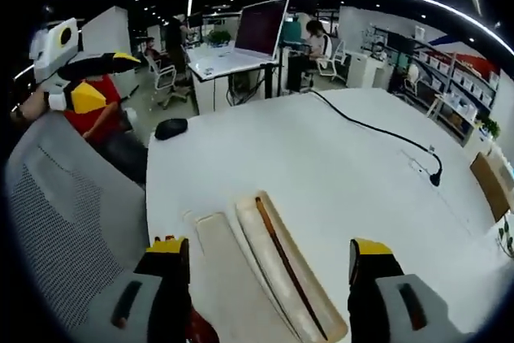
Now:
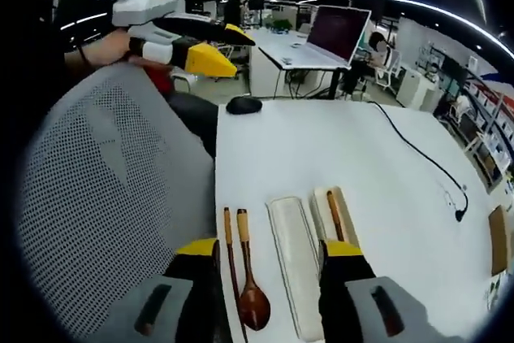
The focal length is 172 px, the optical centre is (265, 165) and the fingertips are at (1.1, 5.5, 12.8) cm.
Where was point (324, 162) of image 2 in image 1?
[252, 167]
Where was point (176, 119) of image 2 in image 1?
[100, 159]
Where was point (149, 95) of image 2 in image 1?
[73, 139]
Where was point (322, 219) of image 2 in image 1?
[252, 230]
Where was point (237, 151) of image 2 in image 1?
[164, 176]
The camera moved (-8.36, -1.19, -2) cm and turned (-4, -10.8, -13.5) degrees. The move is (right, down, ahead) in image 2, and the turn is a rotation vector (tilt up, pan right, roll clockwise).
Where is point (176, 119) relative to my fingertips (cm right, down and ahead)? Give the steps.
Match in image 1: (100, 159)
Lens distortion: too large to triangulate
Depth by eye ~ 24.8 cm
Right of the camera ~ -14.5 cm
Down from the camera ~ -7.5 cm
From the fingertips = (right, down, depth) - fingertips = (-14.5, -7.5, 24.8) - (1.1, 5.5, 12.8) = (-15.6, -13.0, 12.0) cm
Is that point where the fingertips would close? no
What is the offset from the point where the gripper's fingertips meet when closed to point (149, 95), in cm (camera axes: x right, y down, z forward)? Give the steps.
Match in image 1: (73, 139)
Lens distortion: too large to triangulate
Depth by eye ~ 18.5 cm
Right of the camera ~ -16.0 cm
Down from the camera ~ -9.7 cm
From the fingertips = (right, down, depth) - fingertips = (-16.0, -9.7, 18.5) - (1.1, 5.5, 12.8) = (-17.1, -15.2, 5.7) cm
Is that point where the fingertips would close? no
